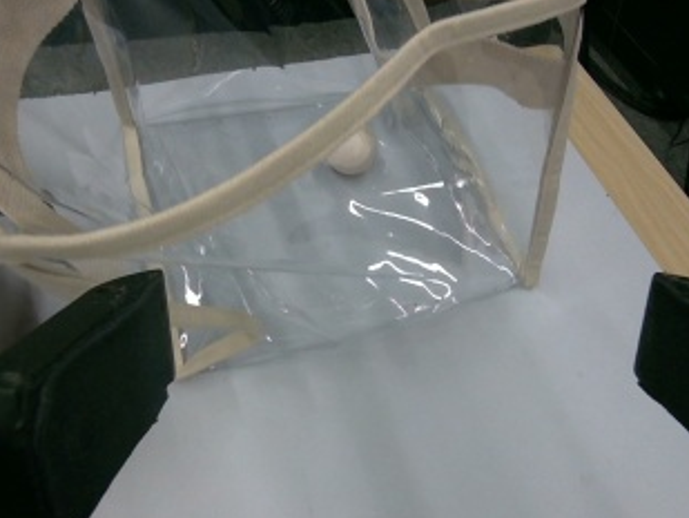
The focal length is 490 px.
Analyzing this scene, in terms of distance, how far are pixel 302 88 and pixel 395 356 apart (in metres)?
0.24

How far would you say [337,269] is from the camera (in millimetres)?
332

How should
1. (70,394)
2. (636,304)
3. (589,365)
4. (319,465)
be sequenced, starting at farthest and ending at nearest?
1. (636,304)
2. (589,365)
3. (319,465)
4. (70,394)

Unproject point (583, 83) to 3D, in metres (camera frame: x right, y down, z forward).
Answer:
(0.246, -0.180, 0.486)

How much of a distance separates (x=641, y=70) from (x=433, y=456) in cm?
150.1

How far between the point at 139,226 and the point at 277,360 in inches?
7.34

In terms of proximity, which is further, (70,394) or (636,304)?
(636,304)

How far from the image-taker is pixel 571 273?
13.73 inches

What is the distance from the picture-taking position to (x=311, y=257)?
1.096 feet

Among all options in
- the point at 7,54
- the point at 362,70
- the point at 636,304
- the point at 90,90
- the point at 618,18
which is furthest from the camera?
the point at 618,18

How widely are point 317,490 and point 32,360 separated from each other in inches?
9.22

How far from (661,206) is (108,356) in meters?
0.47

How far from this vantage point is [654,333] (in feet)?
0.27

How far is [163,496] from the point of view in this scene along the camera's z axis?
10.05 inches

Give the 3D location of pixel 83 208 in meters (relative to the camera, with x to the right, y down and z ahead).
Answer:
(-0.175, -0.034, 0.331)

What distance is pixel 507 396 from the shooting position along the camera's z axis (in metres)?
0.30

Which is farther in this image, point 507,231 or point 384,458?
point 507,231

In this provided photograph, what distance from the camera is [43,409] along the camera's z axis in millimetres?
56

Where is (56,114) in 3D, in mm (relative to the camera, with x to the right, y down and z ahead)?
(-215, -108, 370)

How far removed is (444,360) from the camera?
30.6 cm

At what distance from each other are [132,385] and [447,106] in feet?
1.29

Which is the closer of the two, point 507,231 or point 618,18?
point 507,231

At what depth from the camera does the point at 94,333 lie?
6.6cm
